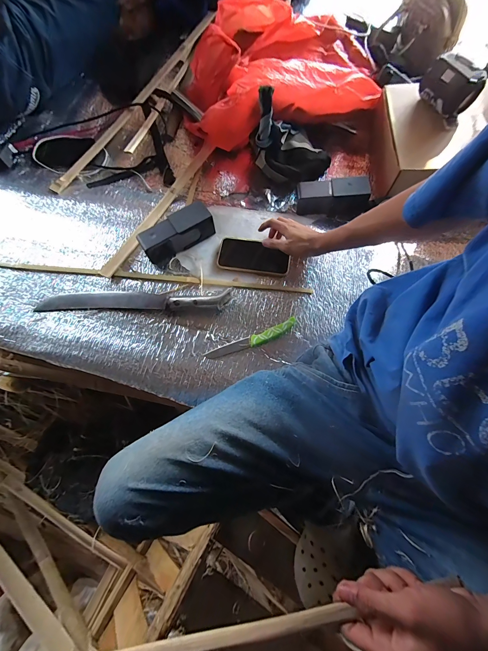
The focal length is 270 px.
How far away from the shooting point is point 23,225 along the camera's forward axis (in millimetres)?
637

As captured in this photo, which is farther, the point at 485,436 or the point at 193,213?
the point at 193,213

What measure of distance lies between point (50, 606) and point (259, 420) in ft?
2.513

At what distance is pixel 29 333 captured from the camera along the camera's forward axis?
0.540 metres

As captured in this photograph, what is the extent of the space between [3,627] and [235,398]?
0.765m

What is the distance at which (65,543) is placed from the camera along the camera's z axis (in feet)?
2.397

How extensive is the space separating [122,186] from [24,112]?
44.5 cm

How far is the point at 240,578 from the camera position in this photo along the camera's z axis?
770 millimetres

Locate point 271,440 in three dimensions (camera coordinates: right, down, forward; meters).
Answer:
(0.035, 0.149, 0.351)

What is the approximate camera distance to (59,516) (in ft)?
2.131

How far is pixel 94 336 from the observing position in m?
0.532

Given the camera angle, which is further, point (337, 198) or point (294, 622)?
point (337, 198)

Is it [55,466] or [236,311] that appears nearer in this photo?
[236,311]

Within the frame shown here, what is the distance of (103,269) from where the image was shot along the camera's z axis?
58.2 cm

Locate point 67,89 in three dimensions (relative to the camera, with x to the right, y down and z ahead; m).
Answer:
(-0.530, -0.707, 0.814)

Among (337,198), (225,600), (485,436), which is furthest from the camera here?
(337,198)

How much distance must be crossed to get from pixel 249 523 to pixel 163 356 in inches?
14.29

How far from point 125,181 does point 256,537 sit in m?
0.858

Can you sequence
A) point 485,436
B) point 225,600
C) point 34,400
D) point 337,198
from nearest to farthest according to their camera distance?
point 485,436, point 225,600, point 337,198, point 34,400

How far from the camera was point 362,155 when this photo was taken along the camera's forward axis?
67.9cm

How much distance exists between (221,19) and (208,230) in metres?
0.614

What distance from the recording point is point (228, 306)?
1.781 feet

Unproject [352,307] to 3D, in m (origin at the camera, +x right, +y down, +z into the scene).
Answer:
(0.167, -0.027, 0.415)
